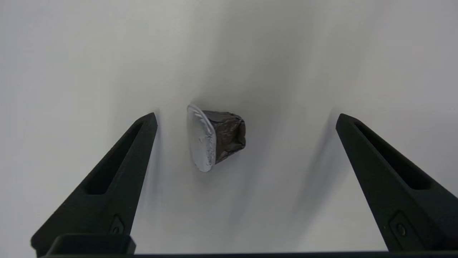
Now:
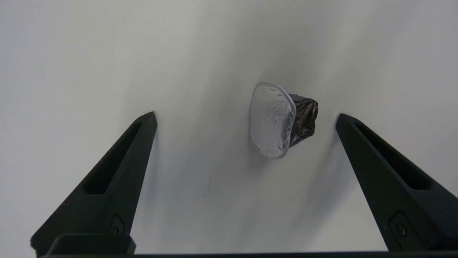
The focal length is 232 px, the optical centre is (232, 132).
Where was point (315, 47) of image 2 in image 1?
[236, 69]
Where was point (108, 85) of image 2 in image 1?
[51, 115]
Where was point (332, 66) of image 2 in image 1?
[254, 85]
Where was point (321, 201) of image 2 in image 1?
[267, 205]
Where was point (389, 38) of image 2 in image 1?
[302, 58]
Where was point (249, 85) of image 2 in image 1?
[182, 106]
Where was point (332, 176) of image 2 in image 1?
[274, 182]
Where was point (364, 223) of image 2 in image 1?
[311, 222]
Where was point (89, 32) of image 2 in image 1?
[25, 68]
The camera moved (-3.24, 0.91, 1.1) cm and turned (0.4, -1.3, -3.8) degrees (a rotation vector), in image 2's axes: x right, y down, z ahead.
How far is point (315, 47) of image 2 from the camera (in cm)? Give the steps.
Same point in image 1: (236, 69)
Lens distortion: small
Without the rotation = (236, 69) rotated by (-0.4, 1.3, 3.8) degrees = (245, 71)
Disparity in x = 245 - 315 = -70 px
Pixels from centre = 245 - 232 = 13 px
Depth = (focal length × move right - pixels from centre × move ahead) / disparity = (232 × (-3.24) - 13 × 1.1) / (-70) = (-751.68 - 14.3) / (-70) = -765.98 / (-70) = 10.9 cm
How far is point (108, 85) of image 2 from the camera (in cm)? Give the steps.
Same point in image 1: (51, 115)
Lens distortion: small
Without the rotation = (51, 115) rotated by (-0.4, 1.3, 3.8) degrees = (61, 105)
Disparity in x = 61 - 108 = -47 px
Pixels from centre = 61 - 232 = -171 px
Depth = (focal length × move right - pixels from centre × move ahead) / disparity = (232 × (-3.24) - (-171) × 1.1) / (-47) = (-751.68 - (-188.1)) / (-47) = -563.58 / (-47) = 12.0 cm
